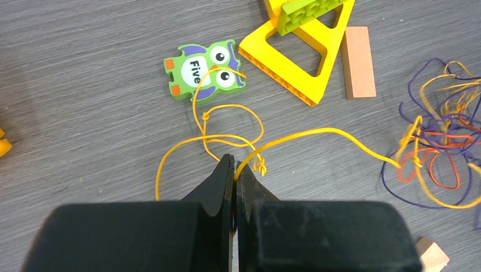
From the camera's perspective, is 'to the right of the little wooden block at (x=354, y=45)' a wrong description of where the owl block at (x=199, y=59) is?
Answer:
yes
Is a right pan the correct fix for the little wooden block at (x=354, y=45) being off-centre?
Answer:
yes
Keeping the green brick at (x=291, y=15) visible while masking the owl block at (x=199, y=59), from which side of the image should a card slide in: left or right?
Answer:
left
